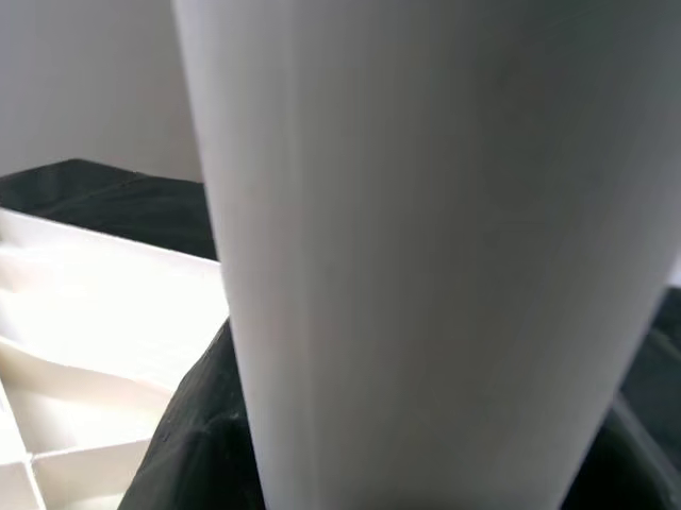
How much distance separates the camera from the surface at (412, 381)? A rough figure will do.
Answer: About 54 mm.
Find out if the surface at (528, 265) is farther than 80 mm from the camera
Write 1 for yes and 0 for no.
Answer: 0
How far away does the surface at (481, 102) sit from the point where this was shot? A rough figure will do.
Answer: About 40 mm.
